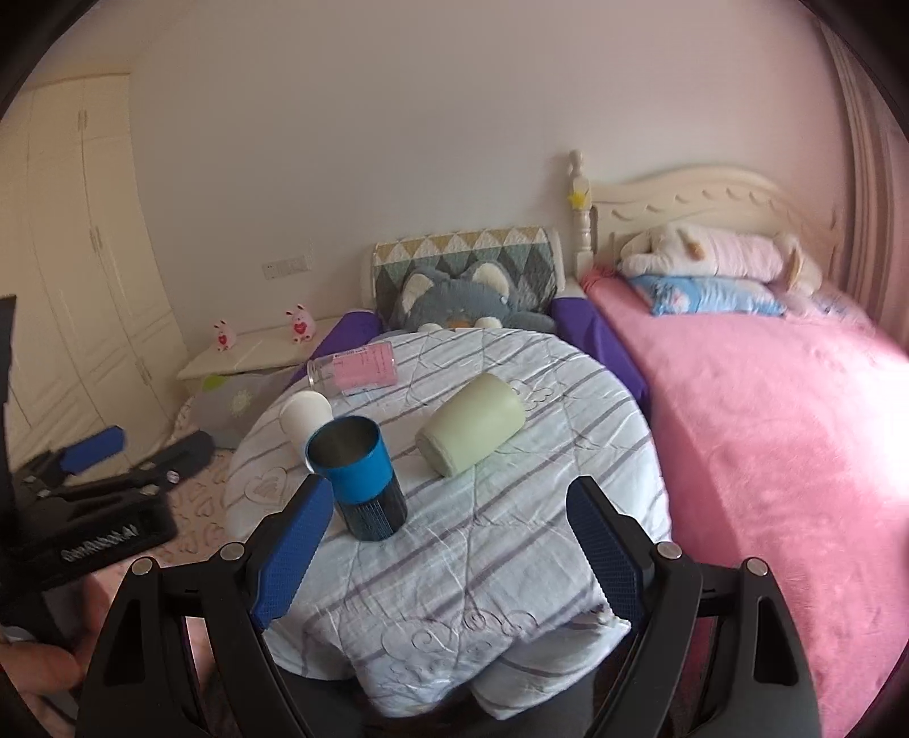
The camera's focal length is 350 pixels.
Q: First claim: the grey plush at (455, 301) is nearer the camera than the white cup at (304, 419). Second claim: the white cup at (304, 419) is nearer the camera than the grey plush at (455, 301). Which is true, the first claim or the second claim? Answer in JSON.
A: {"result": "the second claim"}
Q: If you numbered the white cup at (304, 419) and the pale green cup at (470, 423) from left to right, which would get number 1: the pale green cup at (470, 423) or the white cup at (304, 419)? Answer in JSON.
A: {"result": "the white cup"}
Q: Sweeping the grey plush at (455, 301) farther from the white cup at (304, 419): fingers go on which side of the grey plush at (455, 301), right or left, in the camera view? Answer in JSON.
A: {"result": "left"}
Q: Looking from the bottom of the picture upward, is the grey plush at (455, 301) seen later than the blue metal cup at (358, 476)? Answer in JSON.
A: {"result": "yes"}
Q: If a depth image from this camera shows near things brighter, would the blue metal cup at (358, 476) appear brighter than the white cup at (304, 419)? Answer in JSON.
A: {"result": "yes"}
